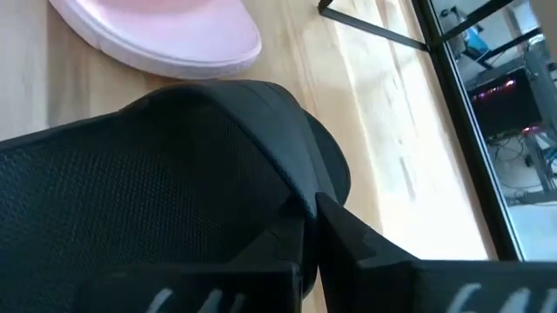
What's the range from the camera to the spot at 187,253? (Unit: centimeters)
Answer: approximately 11.7 centimeters
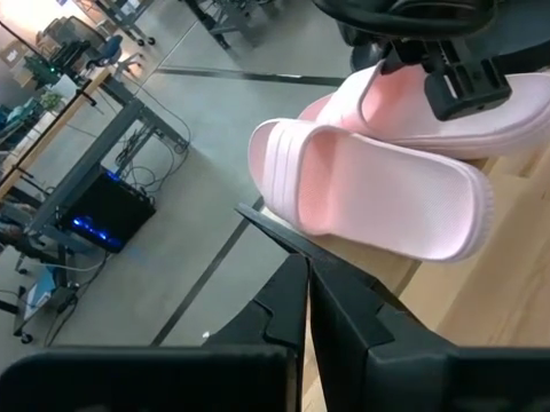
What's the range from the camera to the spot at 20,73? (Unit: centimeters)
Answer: approximately 326.8 centimeters
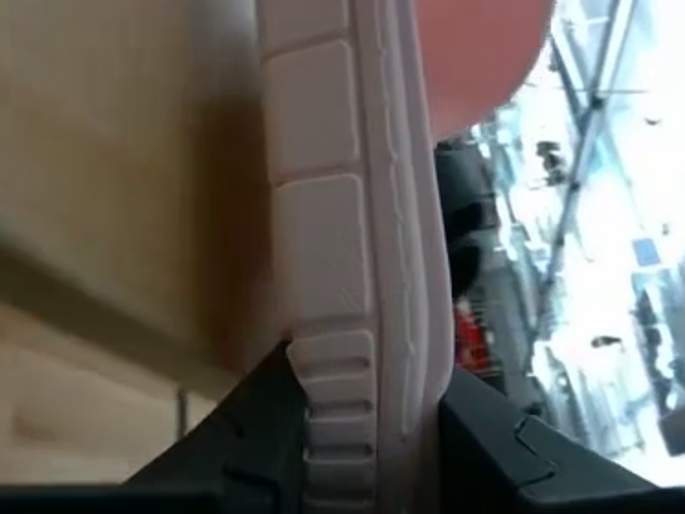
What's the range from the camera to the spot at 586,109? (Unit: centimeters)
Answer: approximately 428.2 centimeters
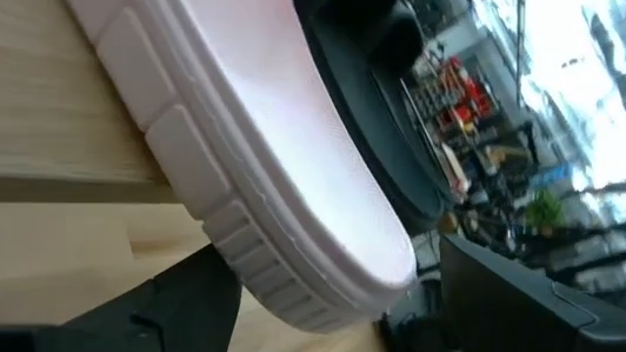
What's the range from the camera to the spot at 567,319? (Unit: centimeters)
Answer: approximately 6.0 centimeters
